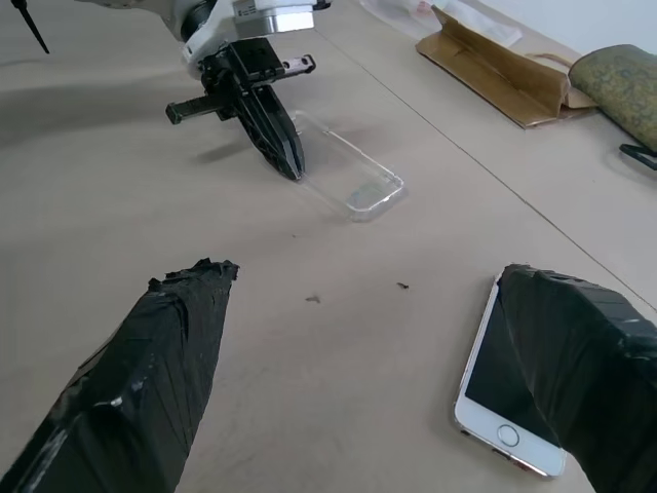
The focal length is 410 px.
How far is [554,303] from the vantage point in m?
0.078

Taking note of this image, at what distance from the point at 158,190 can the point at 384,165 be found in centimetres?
17.4

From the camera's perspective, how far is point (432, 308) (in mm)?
238

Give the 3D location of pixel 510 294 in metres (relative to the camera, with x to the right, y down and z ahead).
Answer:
(0.046, 0.012, 0.098)

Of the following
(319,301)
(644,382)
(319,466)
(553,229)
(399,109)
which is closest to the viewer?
(644,382)

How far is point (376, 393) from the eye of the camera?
0.654 feet

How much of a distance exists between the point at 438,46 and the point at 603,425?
0.504 m

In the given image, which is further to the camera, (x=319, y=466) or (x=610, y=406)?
(x=319, y=466)

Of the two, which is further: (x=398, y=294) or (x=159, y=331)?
(x=398, y=294)

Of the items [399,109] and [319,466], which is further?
[399,109]

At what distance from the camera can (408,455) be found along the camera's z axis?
7.14 inches

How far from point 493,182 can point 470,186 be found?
0.023 metres

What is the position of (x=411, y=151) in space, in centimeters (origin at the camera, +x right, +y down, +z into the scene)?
(7.6, -8.2, 35.0)

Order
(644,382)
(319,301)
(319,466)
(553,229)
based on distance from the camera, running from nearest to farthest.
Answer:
(644,382) → (319,466) → (319,301) → (553,229)

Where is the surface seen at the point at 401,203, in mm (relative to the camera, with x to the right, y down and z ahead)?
(58, -32, 300)

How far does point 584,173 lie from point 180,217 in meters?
0.344

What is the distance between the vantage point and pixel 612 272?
0.274 m

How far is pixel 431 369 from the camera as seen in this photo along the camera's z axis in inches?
8.32

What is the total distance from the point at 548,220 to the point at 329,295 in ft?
0.620

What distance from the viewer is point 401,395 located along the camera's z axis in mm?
200

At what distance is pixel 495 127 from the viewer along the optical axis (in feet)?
1.302

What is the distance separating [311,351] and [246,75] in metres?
0.199

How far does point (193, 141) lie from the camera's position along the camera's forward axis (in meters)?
0.325
